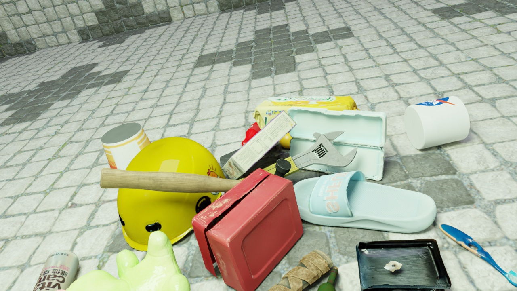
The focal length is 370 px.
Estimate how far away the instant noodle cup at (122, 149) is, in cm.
87.6
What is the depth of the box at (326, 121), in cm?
74.0
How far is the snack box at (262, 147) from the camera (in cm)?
75.7
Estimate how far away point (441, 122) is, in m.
0.725
